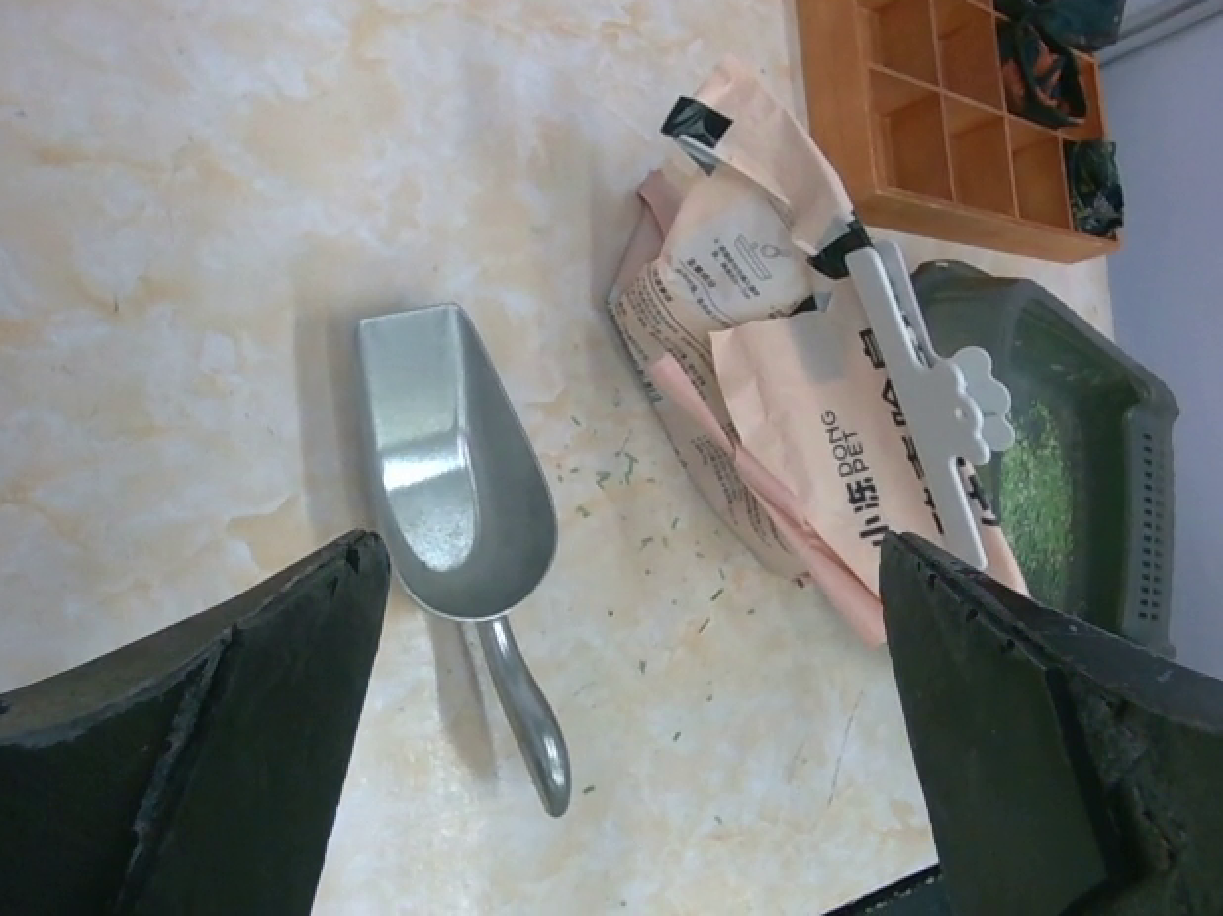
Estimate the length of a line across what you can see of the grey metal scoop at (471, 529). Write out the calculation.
Physical size ≈ 23.4 cm
Edges: (403, 313), (561, 813)
Size in pixels = √((561 - 403)² + (813 - 313)²) = 524 px
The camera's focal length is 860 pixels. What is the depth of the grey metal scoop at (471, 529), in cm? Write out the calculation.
Distance from the camera = focal length × physical size / size in pixels = 860 × 23.4 / 524 = 38.4 cm
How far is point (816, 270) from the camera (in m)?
0.374
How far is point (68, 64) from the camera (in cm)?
33.0
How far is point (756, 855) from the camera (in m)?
0.491
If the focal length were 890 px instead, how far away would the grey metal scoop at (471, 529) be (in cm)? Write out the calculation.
Distance from the camera = focal length × physical size / size in pixels = 890 × 23.4 / 524 = 39.7 cm
